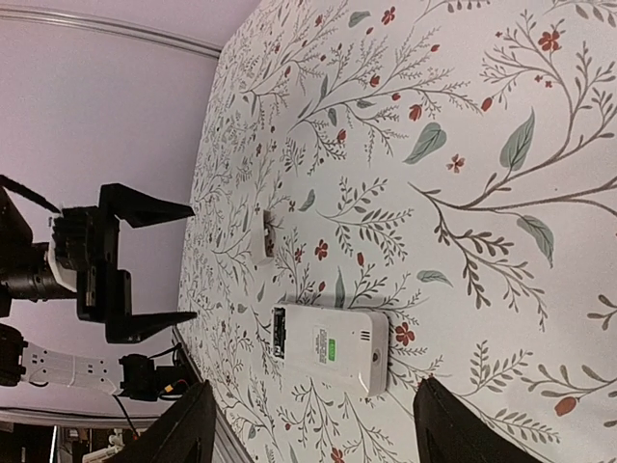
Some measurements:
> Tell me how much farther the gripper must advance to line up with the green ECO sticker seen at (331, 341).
9.9 cm
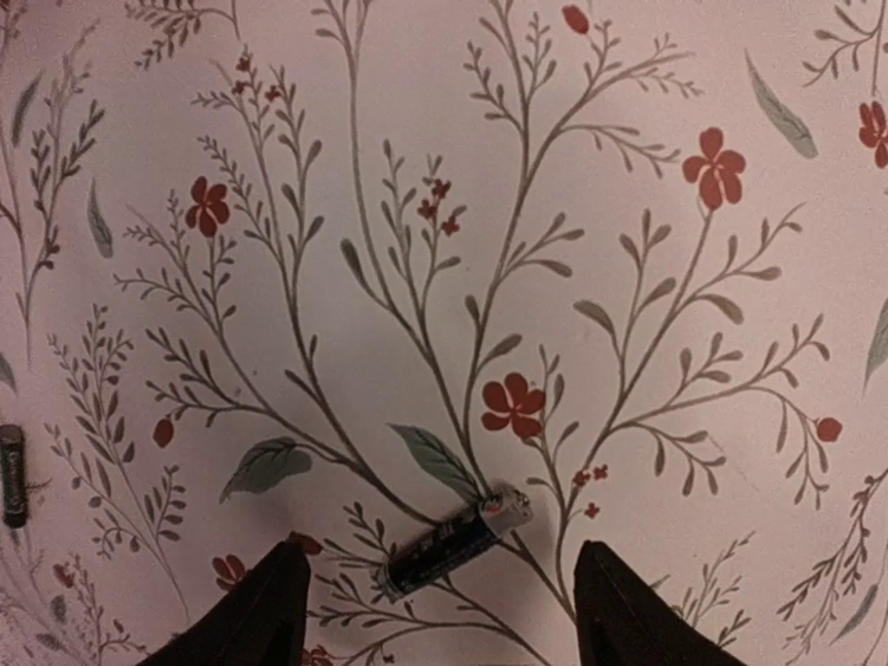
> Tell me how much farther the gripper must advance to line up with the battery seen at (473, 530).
1.2 cm
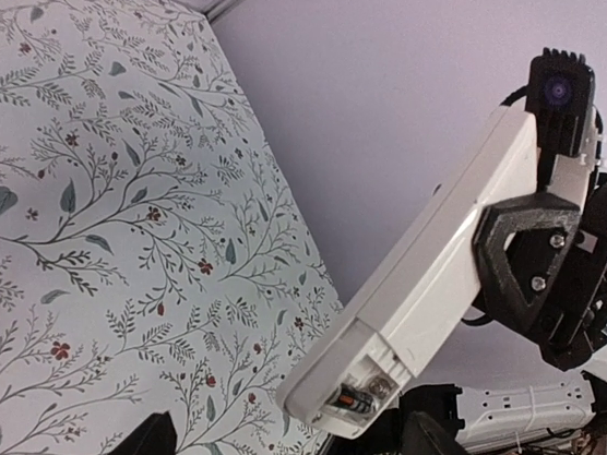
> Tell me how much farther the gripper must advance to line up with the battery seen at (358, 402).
2.0 cm
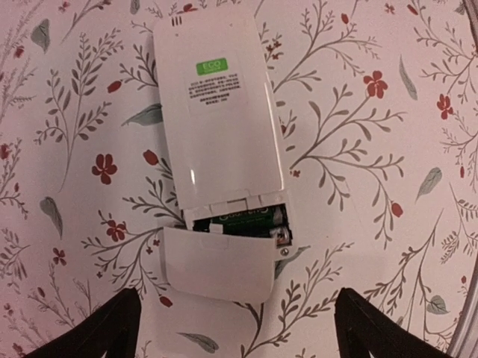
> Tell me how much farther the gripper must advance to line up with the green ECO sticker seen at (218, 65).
6.4 cm
